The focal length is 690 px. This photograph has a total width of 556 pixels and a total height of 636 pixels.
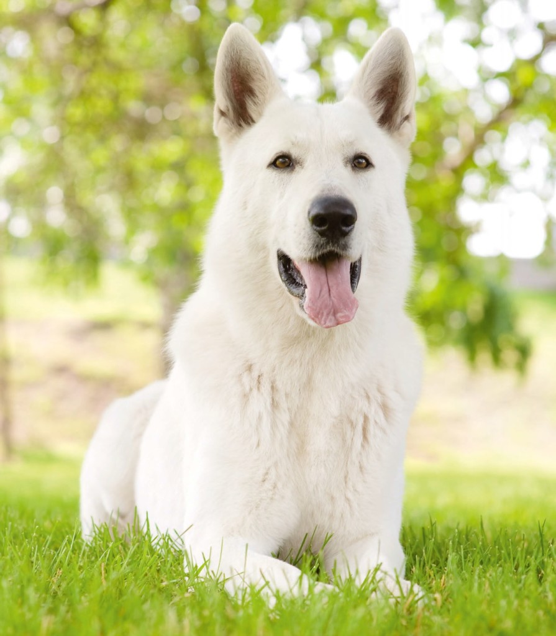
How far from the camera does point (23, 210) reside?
35.6 feet

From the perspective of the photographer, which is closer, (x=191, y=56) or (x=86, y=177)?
(x=191, y=56)

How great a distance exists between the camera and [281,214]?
8.75ft

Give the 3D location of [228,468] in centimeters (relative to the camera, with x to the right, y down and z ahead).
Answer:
(-18, 55, 252)

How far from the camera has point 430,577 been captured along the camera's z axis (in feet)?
8.14

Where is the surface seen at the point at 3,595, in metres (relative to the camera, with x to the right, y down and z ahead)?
(-0.80, 0.81, 1.99)

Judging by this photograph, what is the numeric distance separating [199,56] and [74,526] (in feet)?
23.1

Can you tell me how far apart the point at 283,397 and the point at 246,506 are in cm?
44

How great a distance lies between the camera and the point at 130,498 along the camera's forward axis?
3623 mm

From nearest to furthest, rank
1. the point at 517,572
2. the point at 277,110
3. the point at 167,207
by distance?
the point at 517,572, the point at 277,110, the point at 167,207

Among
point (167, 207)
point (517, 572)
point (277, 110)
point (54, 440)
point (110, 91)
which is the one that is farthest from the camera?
point (54, 440)

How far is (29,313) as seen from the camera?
18.1m

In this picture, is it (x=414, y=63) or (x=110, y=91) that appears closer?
(x=414, y=63)

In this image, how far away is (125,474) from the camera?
3.63 meters

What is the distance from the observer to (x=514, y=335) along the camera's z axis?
12.2 meters

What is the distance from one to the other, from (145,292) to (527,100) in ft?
39.8

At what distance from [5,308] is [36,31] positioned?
10.4 meters

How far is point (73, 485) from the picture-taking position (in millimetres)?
8148

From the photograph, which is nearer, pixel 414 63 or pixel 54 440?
pixel 414 63

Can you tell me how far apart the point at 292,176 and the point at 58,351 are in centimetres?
1530

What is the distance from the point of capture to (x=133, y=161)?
1041cm

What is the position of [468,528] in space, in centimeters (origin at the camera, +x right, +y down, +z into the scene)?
(94, 104, 340)

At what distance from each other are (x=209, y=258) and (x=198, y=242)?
227 inches
